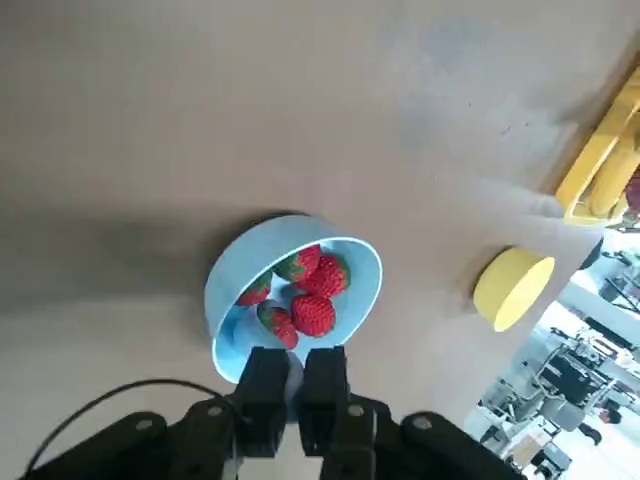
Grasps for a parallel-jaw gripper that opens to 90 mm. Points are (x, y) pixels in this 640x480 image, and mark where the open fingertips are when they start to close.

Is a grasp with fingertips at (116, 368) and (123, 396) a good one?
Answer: Yes

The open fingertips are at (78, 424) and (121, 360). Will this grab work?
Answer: No

